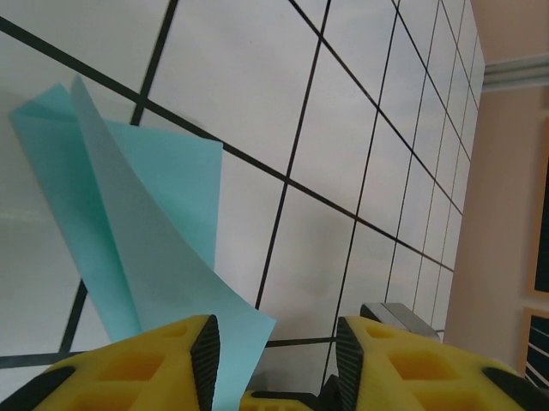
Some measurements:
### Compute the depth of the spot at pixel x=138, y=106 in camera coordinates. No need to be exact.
Its depth is about 13 cm.

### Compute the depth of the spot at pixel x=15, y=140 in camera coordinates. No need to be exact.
Its depth is about 10 cm.

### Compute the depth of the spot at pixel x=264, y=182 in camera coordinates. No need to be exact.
Its depth is about 19 cm.

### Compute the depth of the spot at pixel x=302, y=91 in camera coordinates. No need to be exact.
Its depth is about 21 cm.

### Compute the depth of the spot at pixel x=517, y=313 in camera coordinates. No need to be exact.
Its depth is about 56 cm.

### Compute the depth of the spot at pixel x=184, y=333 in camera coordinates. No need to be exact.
Its depth is about 8 cm.

